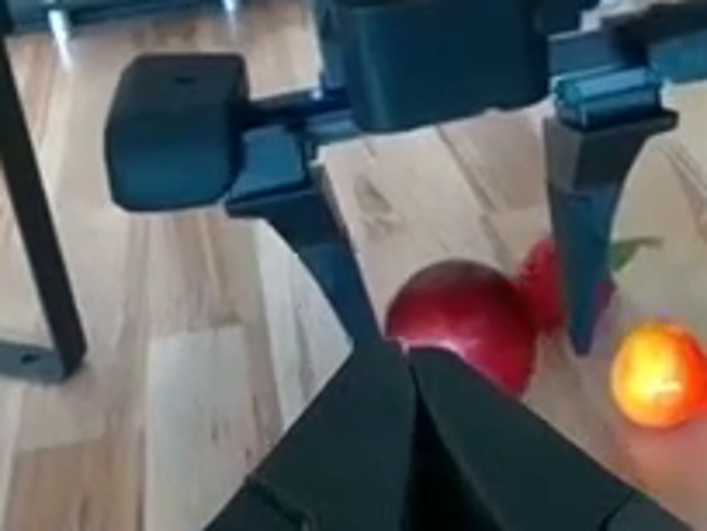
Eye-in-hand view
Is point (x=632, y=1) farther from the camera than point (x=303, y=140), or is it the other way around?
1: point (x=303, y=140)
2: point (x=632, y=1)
2: point (x=632, y=1)
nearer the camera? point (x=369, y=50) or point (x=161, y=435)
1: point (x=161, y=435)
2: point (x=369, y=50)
2: point (x=369, y=50)
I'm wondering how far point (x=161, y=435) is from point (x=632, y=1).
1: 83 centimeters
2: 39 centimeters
2: 39 centimeters
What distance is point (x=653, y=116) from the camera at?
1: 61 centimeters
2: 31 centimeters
2: 31 centimeters
